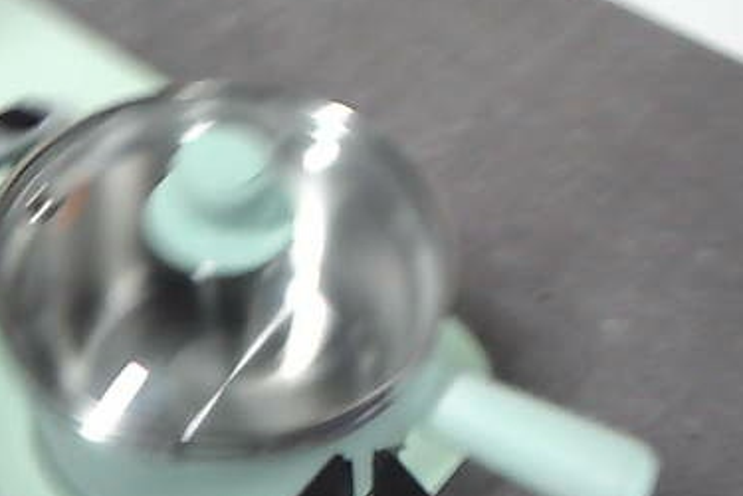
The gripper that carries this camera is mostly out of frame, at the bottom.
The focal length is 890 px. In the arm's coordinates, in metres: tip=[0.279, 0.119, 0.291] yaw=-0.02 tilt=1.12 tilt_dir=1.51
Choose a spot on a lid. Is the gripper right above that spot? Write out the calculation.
Lid: at (216, 260)
Spot straight below the gripper: below the image
Offset right in the image ≈ -0.037 m
Offset up in the image ≈ 0.129 m
Image right, in the arm's axes = (cos(yaw), sin(yaw)) = (cos(-0.02), sin(-0.02)) = (1.000, -0.020)
Image up, in the arm's axes = (-sin(yaw), cos(yaw)) = (0.020, 1.000)
Move = offset right * image right + offset up * image up = -0.037 * (1.000, -0.020) + 0.129 * (0.020, 1.000) = (-0.034, 0.130) m
Target = tip + move = (0.279, 0.119) + (-0.034, 0.130) = (0.245, 0.249) m
Length of the move = sqrt((-0.034)^2 + 0.130^2) = 0.134 m
Lined up (within 0.02 m)? 0.134 >= 0.02, so no
